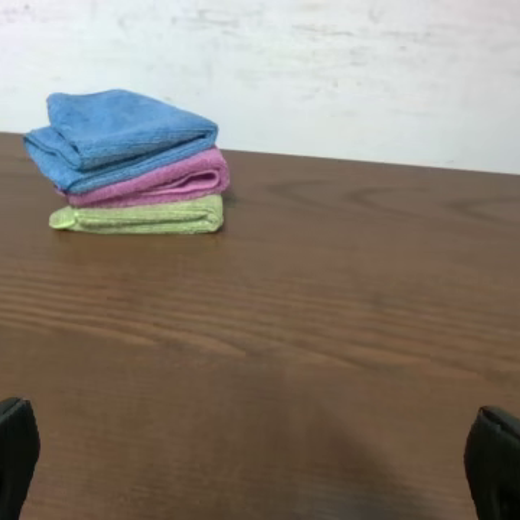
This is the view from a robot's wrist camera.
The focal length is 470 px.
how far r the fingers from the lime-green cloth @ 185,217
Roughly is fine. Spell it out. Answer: thirty-five centimetres
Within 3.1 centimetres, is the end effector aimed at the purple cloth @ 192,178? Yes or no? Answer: no
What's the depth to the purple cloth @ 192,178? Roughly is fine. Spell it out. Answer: forty-five centimetres
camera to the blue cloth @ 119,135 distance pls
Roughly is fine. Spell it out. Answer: forty-one centimetres
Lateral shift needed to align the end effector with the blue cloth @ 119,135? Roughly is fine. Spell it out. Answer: eleven centimetres left
